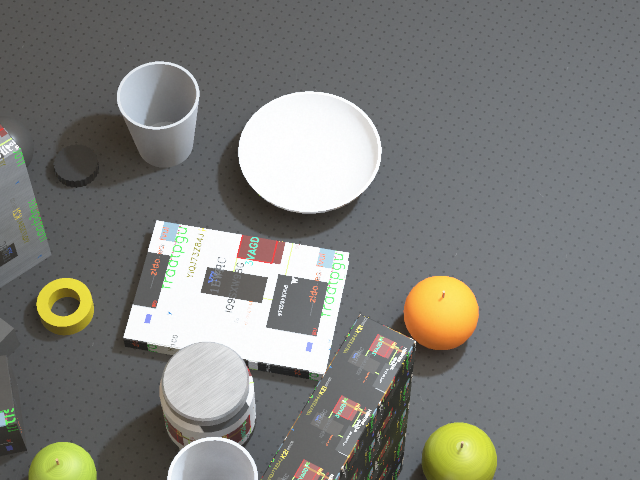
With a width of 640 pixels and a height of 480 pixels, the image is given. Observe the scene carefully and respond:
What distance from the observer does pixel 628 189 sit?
5.743 ft

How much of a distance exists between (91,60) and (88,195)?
0.174m

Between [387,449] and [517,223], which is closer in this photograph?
[387,449]

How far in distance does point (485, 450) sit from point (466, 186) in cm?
32.9

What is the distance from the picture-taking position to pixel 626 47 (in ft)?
6.044

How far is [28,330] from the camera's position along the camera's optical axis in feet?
5.475

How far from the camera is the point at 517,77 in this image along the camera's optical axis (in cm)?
182.2

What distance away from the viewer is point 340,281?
5.496 feet

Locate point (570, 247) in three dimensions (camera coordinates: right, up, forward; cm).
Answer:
(25.8, -0.8, 171.5)

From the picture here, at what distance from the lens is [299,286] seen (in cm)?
167.2

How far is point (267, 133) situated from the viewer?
1765 millimetres

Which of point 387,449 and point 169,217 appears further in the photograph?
point 169,217

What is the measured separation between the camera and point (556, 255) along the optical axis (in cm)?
171.1

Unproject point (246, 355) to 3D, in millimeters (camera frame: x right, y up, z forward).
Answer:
(-72, -113, 1634)

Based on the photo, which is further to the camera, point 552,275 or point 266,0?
point 266,0

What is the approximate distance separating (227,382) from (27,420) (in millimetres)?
221

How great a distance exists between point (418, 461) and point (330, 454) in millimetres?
309
